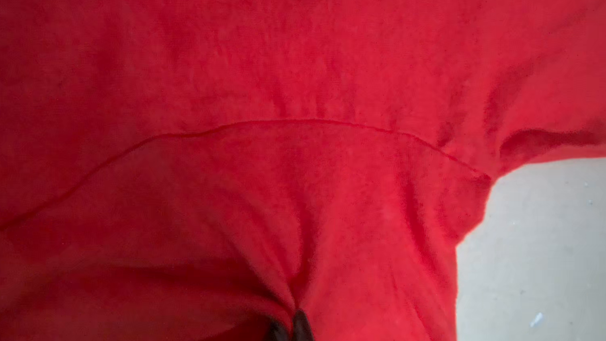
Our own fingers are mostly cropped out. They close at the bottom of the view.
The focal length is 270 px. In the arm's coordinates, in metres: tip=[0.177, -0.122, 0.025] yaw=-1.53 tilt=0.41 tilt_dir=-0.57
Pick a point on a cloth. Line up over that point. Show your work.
Cloth: at (224, 127)
Where the gripper would land: (278, 304)
Offset right in the picture ≈ -0.018 m
Offset up in the picture ≈ 0.064 m
Picture right, in the arm's axes = (cos(yaw), sin(yaw)) = (cos(-1.53), sin(-1.53)) = (0.041, -0.999)
Picture up, in the arm's axes = (-sin(yaw), cos(yaw)) = (0.999, 0.041)
Move = offset right · picture right + offset up · picture up = -0.018 · (0.041, -0.999) + 0.064 · (0.999, 0.041) = (0.063, 0.021) m
New position = tip + move = (0.177, -0.122) + (0.063, 0.021) = (0.240, -0.101) m
Length of the move = √(0.063² + 0.021²) = 0.066 m
Lined up before the move (within 0.02 m)? 0.066 ≥ 0.02, so no
